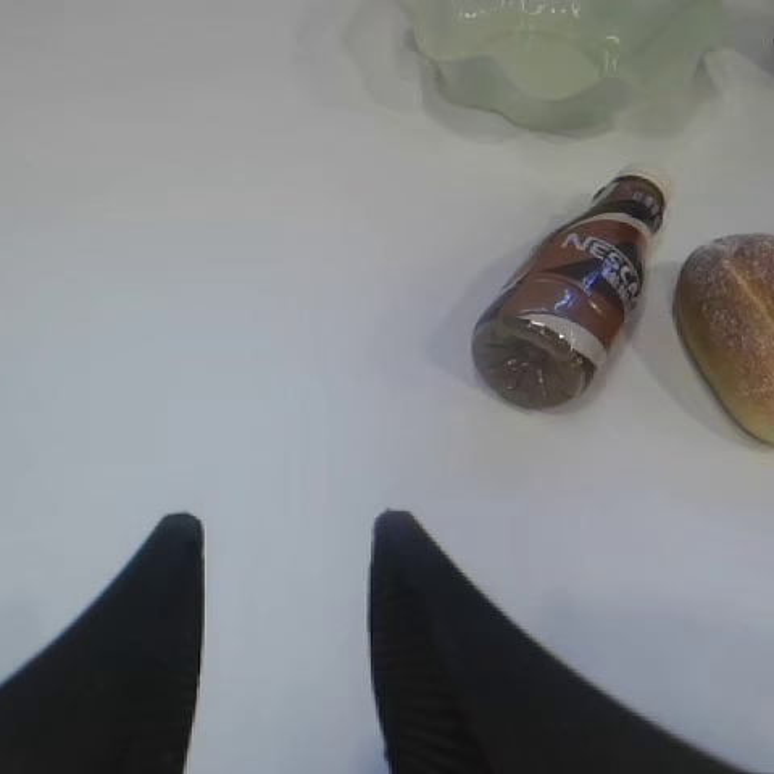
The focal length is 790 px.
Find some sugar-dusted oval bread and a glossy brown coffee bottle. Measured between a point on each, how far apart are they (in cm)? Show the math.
Sugar-dusted oval bread: pixel (742, 331), depth: about 36.3 cm
Glossy brown coffee bottle: pixel (570, 291), depth: about 36.6 cm
Gap across the image: about 7.9 cm
Depth gap = 36.6 - 36.3 = 0.3 cm
Distance = sqrt(gap across the image^2 + depth gap^2) = sqrt(7.9^2 + 0.3^2) = 7.9 cm
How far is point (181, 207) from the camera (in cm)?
48.3
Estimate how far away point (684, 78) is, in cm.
51.5
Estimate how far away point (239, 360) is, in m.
0.416
